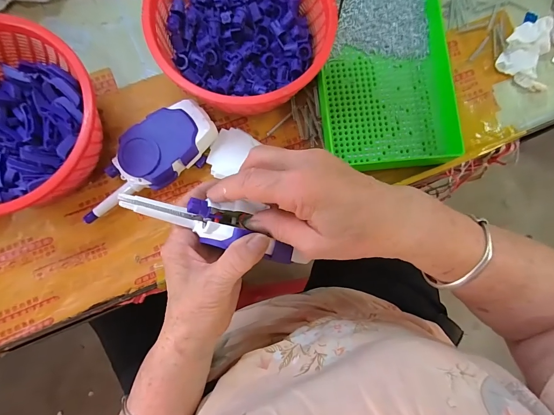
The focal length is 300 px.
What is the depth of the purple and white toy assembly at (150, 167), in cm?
32.2
